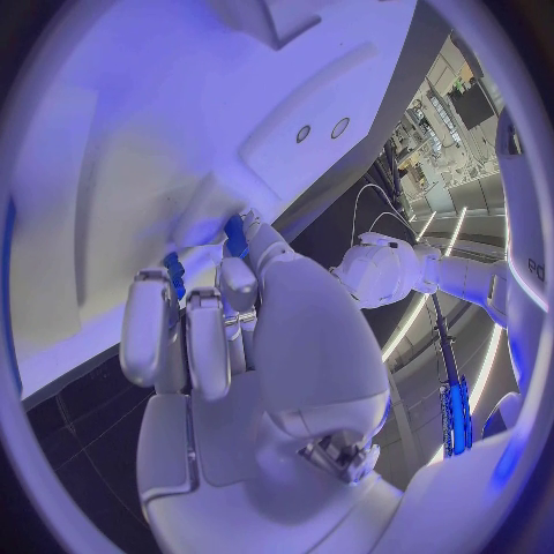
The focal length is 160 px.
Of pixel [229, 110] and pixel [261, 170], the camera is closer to pixel [229, 110].
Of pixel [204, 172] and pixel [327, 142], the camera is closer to pixel [204, 172].
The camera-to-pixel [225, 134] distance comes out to 64 mm.
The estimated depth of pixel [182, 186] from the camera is 71 mm.
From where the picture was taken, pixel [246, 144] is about 78 mm away.
